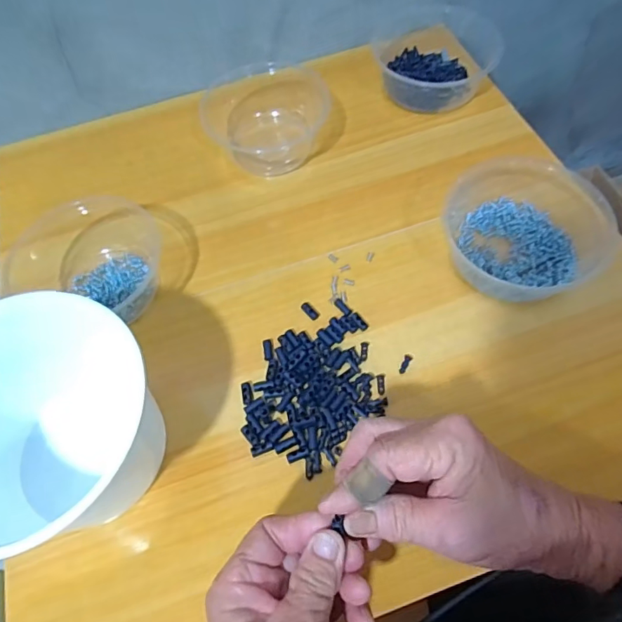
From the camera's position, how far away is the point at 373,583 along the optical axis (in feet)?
1.130

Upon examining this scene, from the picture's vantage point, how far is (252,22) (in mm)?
558

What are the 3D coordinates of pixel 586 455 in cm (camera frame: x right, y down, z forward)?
(21.5, 11.2, 37.4)

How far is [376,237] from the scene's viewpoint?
0.484m

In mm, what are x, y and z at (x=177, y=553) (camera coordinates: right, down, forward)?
(-101, 183, 362)

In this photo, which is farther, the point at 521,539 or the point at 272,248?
the point at 272,248

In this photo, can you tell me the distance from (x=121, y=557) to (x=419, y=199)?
42.3cm

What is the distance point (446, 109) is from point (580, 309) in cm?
28.8

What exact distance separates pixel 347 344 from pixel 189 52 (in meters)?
0.404

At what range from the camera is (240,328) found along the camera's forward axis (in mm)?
445

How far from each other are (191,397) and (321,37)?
0.480m

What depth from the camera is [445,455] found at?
0.259 meters

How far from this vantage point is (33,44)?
0.514m

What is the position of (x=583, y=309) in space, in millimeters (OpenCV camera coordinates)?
(246, -2, 434)

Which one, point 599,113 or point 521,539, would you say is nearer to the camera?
point 521,539

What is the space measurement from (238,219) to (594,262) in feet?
1.155

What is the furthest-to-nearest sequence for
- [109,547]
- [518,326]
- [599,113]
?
[599,113]
[518,326]
[109,547]

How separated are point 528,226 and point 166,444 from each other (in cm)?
39.2

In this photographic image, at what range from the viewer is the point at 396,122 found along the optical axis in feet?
1.868

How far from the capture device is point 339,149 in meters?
0.551

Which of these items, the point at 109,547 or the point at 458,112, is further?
the point at 458,112

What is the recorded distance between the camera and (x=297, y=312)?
0.449 m

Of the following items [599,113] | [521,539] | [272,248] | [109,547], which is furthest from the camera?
[599,113]
